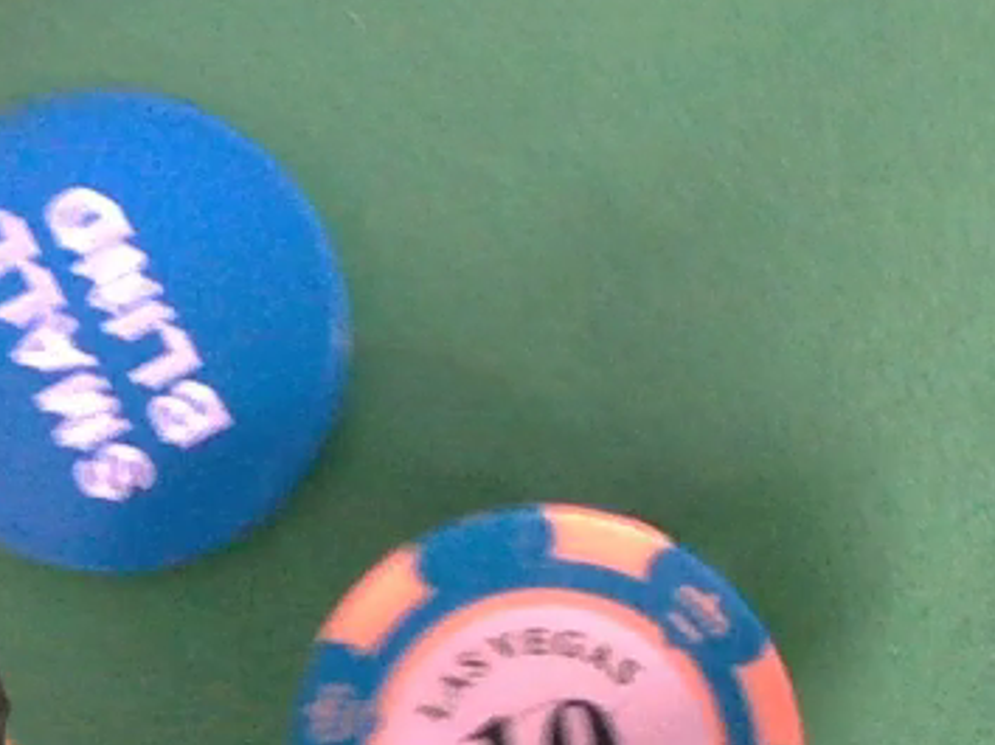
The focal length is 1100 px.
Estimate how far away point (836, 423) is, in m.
0.115
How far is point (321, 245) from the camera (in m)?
0.111
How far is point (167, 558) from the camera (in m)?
0.112
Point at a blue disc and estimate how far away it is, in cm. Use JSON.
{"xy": [111, 321], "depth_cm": 11.0}
